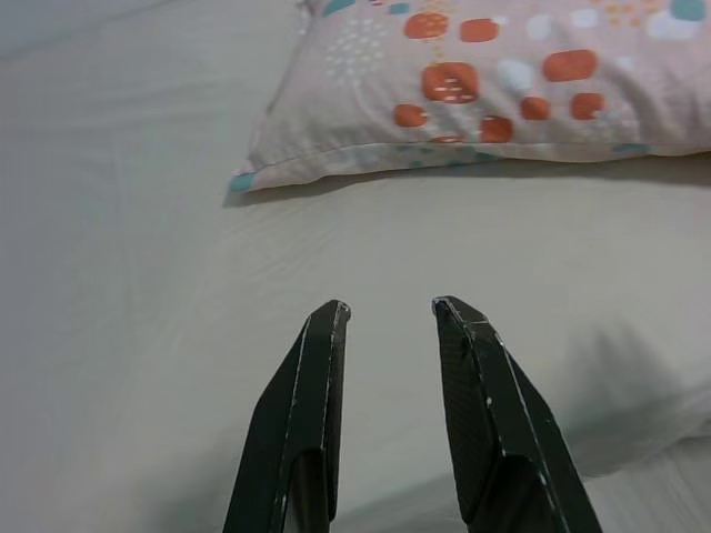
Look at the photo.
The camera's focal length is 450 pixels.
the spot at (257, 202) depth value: 48.1 centimeters
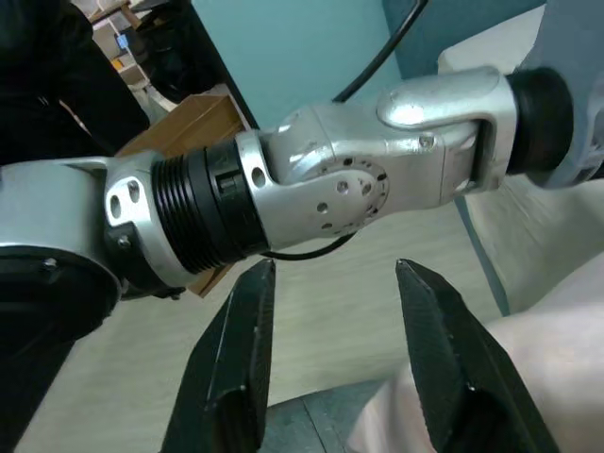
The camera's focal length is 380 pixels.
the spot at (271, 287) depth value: 9.3 centimeters
